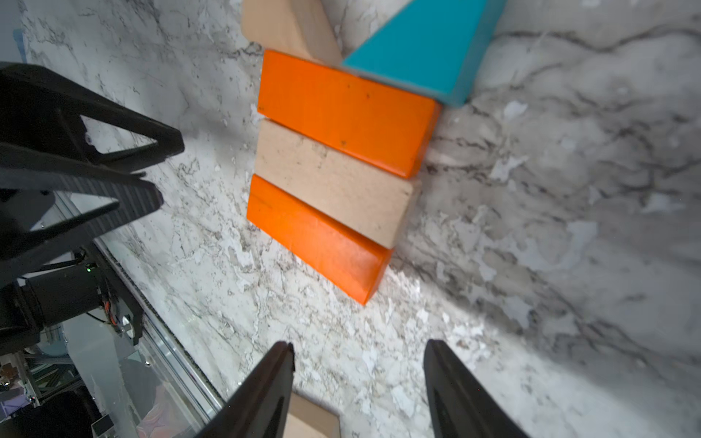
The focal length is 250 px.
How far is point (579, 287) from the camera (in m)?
0.087
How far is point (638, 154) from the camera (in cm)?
7.4
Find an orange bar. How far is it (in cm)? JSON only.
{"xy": [344, 256], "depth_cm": 12.0}
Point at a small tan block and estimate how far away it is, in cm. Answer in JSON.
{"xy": [312, 422], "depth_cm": 16.5}
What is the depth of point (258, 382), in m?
0.074
